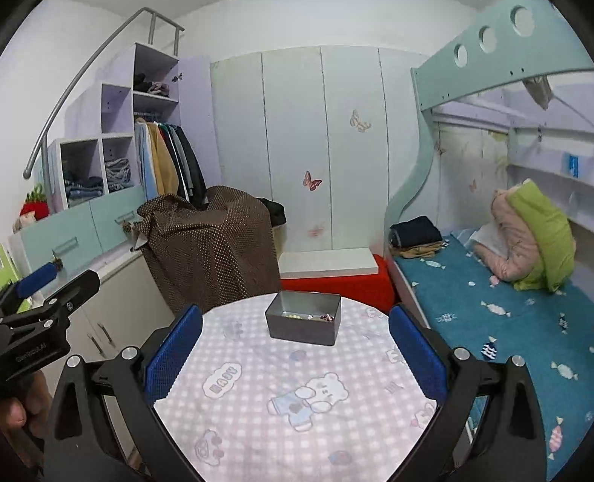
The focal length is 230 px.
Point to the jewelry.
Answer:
(309, 316)

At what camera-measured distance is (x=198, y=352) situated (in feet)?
1.423

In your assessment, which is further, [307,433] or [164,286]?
[164,286]

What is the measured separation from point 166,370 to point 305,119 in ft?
5.035

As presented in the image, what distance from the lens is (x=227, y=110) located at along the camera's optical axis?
53.45 inches

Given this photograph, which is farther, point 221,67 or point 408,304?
point 221,67

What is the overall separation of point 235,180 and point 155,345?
5.196 feet

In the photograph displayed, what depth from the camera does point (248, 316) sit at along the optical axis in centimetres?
55.5

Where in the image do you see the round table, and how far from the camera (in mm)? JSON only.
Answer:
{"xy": [258, 390], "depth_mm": 344}

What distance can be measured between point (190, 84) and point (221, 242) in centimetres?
123.4

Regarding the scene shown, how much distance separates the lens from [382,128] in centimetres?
131.7

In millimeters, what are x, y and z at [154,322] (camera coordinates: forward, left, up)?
(934, 696, -401)

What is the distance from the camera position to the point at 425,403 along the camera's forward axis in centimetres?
26.4

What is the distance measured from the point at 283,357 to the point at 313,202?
1241mm

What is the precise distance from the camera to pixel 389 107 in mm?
1254

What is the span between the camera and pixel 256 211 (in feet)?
3.813

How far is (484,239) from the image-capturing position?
1081 mm

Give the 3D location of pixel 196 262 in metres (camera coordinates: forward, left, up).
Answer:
(0.913, 0.421, -0.090)

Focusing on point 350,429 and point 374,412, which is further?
point 374,412
